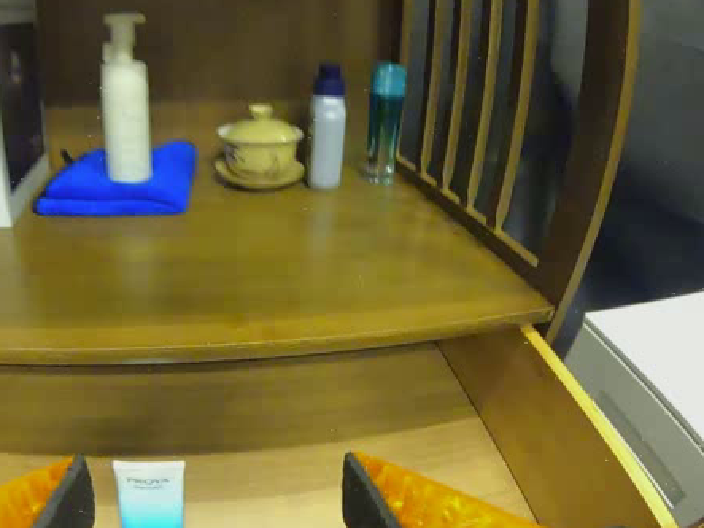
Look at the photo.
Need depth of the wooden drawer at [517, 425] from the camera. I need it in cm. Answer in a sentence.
The wooden drawer at [517, 425] sits about 34.9 centimeters away.
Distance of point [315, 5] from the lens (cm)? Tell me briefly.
51.4 centimeters or so.
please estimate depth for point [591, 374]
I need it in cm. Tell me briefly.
About 55.4 centimeters from the camera.
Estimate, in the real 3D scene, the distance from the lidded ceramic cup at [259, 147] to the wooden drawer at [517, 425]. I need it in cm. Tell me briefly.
Looks like 34.7 centimeters.
